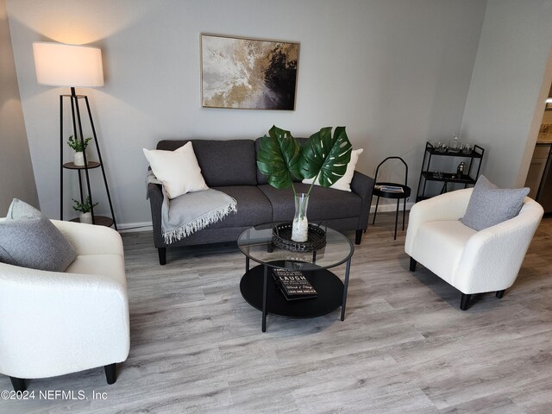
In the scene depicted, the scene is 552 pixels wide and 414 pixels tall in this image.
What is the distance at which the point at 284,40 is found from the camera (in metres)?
3.52

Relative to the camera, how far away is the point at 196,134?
3545 millimetres

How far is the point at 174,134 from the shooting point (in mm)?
3479

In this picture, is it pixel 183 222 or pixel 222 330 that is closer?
pixel 222 330

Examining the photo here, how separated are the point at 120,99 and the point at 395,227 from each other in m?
2.82

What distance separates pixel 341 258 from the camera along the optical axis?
218cm

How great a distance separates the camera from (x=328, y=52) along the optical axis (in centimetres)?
367

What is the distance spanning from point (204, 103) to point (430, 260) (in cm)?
236

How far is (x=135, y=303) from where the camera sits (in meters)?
2.43

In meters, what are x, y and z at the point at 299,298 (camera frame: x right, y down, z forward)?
(0.15, 0.57, 2.30)

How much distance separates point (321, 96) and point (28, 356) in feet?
10.6

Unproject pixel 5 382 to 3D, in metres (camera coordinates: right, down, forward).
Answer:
(-1.28, 0.83, 1.77)

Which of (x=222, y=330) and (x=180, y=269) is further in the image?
(x=180, y=269)

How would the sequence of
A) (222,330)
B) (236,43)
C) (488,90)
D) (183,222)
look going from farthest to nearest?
(488,90), (236,43), (183,222), (222,330)

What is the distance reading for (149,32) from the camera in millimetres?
3154

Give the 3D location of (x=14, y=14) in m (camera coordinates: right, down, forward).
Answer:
(-1.98, -1.46, 2.82)

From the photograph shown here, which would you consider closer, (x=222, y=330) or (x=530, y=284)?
(x=222, y=330)

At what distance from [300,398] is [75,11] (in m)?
3.20

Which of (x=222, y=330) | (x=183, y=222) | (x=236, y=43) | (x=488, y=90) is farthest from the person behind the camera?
(x=488, y=90)

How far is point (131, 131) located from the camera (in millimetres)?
3342

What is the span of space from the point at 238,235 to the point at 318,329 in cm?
110

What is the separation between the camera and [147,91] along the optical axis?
10.8 feet

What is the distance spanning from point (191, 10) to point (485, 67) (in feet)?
10.4
